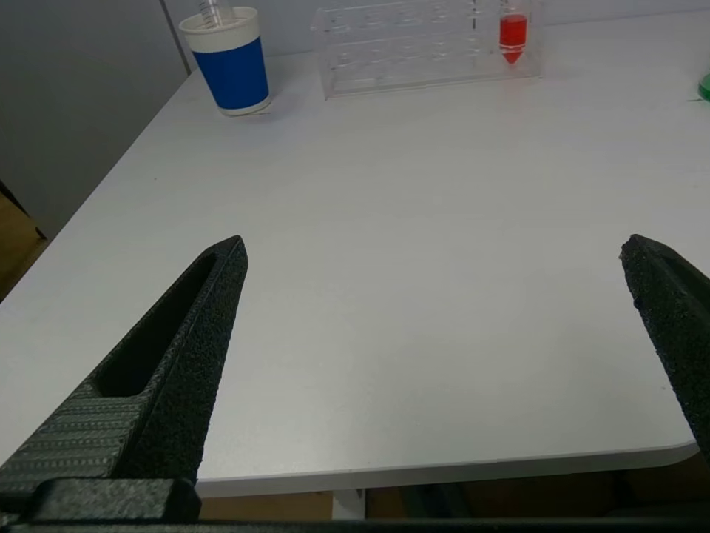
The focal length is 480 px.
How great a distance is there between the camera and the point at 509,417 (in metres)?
0.228

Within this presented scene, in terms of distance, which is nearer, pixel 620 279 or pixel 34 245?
pixel 620 279

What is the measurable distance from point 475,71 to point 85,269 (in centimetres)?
42.7

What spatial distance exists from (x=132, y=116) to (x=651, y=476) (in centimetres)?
86.1

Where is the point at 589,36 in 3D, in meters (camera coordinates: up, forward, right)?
(0.286, 0.563, 0.292)

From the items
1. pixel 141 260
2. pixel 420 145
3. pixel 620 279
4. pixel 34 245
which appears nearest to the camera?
pixel 620 279

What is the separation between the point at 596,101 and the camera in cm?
44.0

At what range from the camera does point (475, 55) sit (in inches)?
20.40

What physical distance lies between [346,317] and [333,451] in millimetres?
84

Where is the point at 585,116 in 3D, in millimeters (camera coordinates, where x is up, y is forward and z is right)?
(139, 422, 214)

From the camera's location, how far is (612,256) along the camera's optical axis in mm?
290

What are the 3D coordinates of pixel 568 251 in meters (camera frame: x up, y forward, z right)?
(0.010, 0.300, 0.140)

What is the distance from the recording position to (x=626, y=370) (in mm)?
233

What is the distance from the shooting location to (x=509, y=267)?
0.299 m

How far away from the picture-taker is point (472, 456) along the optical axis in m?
0.218

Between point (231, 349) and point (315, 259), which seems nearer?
point (231, 349)

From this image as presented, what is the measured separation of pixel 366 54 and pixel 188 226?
306mm

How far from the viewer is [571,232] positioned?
312 millimetres

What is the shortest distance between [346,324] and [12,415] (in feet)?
0.635

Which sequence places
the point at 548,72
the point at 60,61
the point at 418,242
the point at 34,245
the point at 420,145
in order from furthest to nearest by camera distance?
the point at 34,245 > the point at 60,61 > the point at 548,72 > the point at 420,145 > the point at 418,242

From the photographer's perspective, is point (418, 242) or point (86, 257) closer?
point (418, 242)

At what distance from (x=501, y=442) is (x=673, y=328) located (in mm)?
146

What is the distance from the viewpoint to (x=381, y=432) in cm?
23.5
